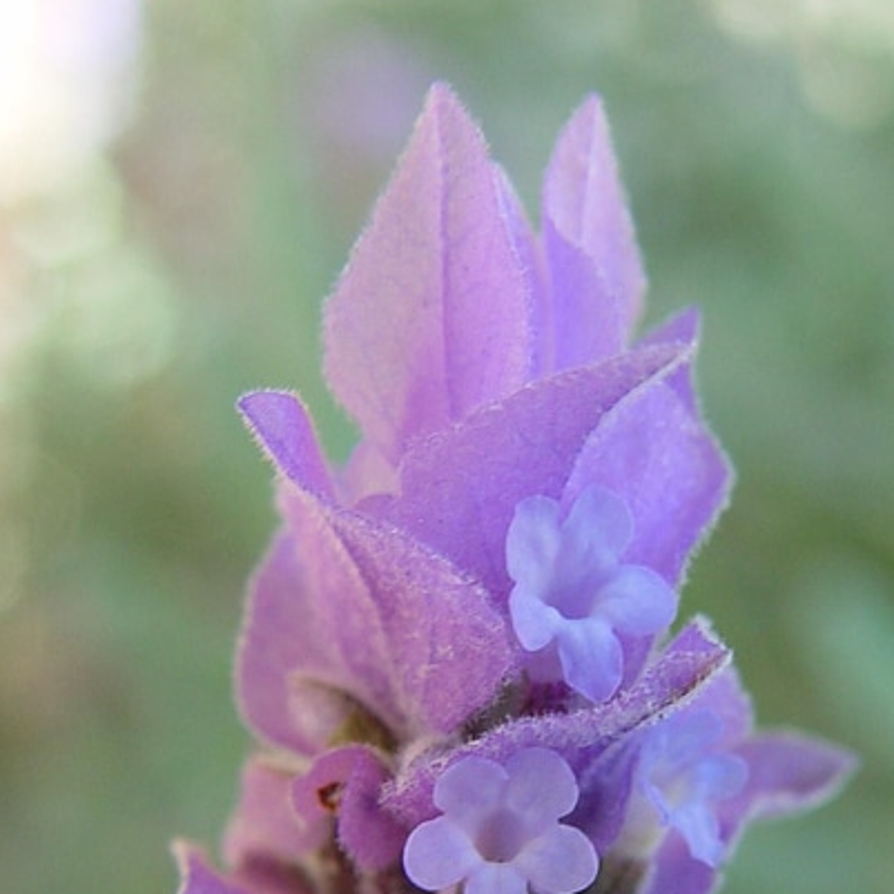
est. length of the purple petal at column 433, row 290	1.3 cm
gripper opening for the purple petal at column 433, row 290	0.6 cm
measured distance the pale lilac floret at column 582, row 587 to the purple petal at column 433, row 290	1.2 cm
